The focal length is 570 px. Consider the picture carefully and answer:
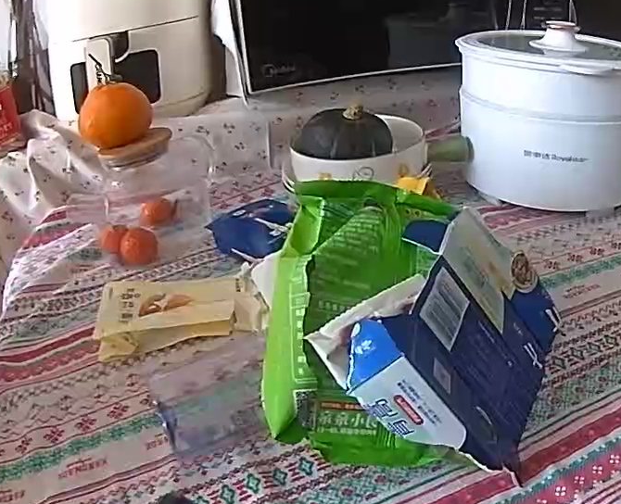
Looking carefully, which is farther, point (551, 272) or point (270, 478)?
point (551, 272)

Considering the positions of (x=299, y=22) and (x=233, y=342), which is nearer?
(x=233, y=342)

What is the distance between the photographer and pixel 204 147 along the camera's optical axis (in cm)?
74.8

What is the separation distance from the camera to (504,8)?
0.695 meters

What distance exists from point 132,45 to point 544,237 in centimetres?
57.6

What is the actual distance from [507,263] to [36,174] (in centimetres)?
62.8

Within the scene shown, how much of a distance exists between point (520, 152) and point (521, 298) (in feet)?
0.750

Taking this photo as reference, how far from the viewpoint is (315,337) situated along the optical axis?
29.8 centimetres

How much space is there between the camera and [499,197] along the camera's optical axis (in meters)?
0.600

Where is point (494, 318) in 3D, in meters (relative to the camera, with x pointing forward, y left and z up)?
(0.353, -0.119, -0.042)

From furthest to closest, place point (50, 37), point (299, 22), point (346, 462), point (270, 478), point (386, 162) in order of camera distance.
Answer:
1. point (50, 37)
2. point (299, 22)
3. point (386, 162)
4. point (270, 478)
5. point (346, 462)

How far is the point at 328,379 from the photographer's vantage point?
29.8 centimetres

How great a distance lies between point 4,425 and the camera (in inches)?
16.18

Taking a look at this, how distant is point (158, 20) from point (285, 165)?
0.288 metres

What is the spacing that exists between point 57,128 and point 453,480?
2.394 ft

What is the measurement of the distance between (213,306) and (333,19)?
0.392 m

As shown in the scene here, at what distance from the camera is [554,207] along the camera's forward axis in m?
0.566

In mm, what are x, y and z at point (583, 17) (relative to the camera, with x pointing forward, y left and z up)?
(919, -478, 462)

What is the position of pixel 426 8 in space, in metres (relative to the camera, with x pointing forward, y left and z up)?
(0.684, -0.134, 0.320)

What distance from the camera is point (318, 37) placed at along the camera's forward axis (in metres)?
0.679

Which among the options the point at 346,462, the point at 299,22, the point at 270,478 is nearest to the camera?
the point at 346,462

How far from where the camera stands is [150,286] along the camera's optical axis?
0.534 metres

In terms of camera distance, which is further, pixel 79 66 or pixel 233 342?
pixel 79 66
